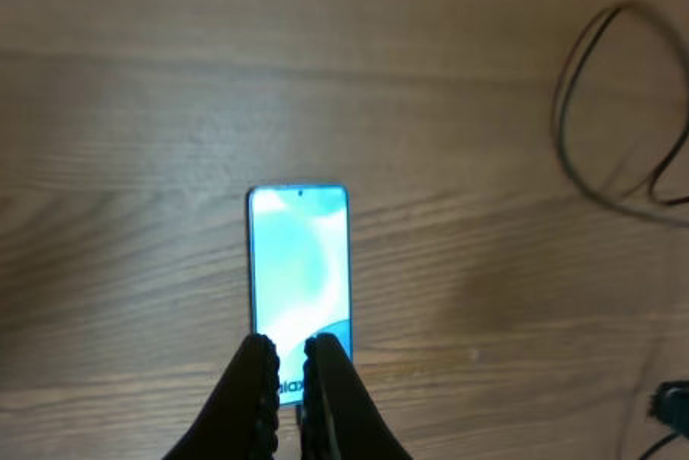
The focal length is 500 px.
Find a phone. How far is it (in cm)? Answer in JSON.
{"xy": [298, 213], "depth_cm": 35.8}
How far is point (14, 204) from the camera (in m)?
0.306
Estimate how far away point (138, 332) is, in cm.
33.1
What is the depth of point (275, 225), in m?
0.352
